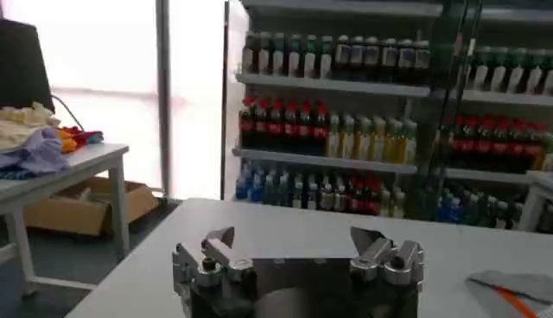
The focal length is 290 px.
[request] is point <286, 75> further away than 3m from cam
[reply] nope
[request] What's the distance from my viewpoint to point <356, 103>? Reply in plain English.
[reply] The distance from the camera to point <356, 103> is 1.64m.
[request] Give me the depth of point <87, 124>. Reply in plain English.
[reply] In camera coordinates, point <87, 124> has a depth of 2.18m.
